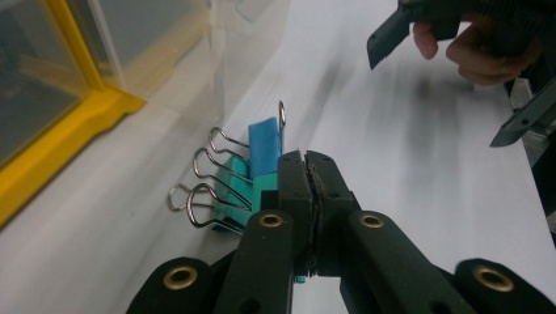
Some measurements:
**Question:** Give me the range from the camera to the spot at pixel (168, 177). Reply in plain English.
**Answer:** It's roughly 18.4 cm from the lens.

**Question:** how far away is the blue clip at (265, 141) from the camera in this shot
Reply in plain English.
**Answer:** I'd say 17.8 cm.

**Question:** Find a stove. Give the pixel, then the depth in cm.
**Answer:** No stove in view, so I can't say.

